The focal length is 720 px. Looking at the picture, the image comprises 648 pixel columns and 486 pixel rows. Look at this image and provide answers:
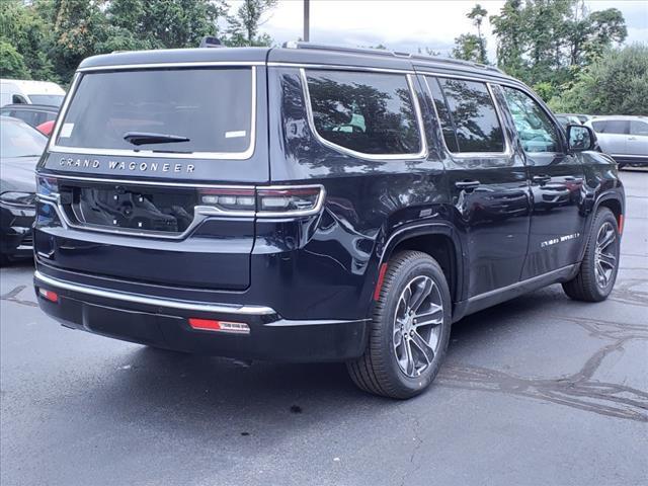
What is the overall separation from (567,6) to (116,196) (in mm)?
51917

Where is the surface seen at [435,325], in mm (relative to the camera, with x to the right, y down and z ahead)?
(689, 508, 4441)

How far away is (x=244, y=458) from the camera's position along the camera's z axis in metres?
3.58

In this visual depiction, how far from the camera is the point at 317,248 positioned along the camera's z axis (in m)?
3.53

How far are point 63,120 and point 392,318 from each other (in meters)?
2.24

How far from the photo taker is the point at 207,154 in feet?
11.6

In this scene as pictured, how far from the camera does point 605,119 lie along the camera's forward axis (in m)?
23.6

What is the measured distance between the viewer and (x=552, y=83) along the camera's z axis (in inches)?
1774

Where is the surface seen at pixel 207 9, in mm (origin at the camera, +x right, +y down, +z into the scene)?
(-5998, -11970, 36969)

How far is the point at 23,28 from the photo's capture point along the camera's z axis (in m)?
33.5

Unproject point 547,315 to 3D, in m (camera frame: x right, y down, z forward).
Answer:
(1.90, 0.62, 6.14)

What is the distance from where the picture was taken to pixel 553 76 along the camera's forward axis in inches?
1847

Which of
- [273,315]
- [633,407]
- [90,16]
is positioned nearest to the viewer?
[273,315]

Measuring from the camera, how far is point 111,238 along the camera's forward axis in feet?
12.4

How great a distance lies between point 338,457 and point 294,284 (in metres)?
0.90

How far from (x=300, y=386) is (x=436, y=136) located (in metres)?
1.78

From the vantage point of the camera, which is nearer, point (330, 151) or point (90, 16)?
point (330, 151)

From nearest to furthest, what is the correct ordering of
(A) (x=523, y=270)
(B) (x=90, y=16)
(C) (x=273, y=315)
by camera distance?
1. (C) (x=273, y=315)
2. (A) (x=523, y=270)
3. (B) (x=90, y=16)

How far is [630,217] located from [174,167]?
35.8 feet

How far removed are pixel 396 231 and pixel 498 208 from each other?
121 cm

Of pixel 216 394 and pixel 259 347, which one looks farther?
pixel 216 394

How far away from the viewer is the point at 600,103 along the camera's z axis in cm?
3253
